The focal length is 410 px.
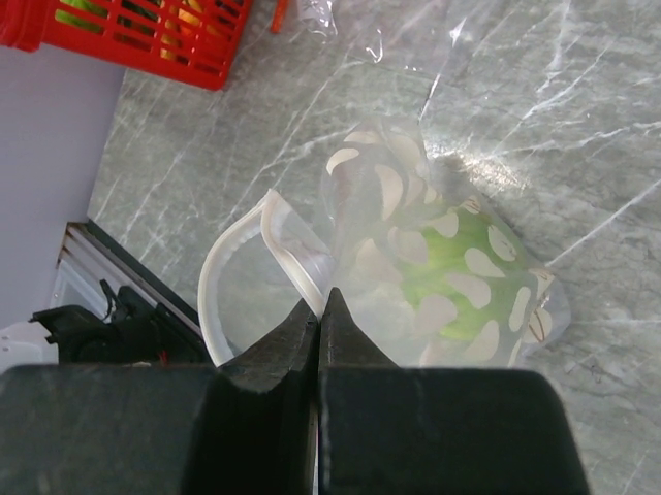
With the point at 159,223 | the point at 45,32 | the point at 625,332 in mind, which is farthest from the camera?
the point at 159,223

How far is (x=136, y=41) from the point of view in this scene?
0.405 metres

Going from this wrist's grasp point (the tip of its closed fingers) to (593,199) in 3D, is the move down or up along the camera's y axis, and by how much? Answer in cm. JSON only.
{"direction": "up", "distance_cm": 5.5}

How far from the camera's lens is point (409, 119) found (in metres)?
0.396

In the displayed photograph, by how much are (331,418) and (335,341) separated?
6.1 centimetres

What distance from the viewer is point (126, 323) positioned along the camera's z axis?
548 millimetres

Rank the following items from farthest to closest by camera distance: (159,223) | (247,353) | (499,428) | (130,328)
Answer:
(159,223) > (130,328) > (247,353) > (499,428)

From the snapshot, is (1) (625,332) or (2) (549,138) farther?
(2) (549,138)

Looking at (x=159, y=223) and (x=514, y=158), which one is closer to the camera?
(x=514, y=158)

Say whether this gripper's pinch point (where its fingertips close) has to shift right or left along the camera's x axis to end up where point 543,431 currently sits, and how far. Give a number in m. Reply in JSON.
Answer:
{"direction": "right", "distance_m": 0.021}

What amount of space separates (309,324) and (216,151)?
0.477m

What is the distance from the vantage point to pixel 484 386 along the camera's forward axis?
0.033 meters

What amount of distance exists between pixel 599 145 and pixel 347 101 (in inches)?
9.44

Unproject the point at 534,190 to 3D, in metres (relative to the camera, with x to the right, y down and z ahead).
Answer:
(0.165, -0.046, 0.340)

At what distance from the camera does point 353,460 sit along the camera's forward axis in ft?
0.097

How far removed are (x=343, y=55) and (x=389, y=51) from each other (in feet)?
0.180

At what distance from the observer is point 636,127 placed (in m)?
0.304

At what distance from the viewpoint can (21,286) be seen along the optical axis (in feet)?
2.307

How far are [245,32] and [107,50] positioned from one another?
0.182 m

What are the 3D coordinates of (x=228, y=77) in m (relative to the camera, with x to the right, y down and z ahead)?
(-0.141, -0.217, 0.522)

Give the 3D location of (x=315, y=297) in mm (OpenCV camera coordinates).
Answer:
(-7, 17, 129)

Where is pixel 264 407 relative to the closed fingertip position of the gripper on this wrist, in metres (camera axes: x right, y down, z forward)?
(-0.003, 0.000, -0.102)

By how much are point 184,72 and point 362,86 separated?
20.7cm

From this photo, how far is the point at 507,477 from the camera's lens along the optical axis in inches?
1.10

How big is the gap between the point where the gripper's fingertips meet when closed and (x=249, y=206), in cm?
37.5

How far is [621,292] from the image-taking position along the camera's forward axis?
30.8 cm

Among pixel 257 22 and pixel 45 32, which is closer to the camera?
pixel 45 32
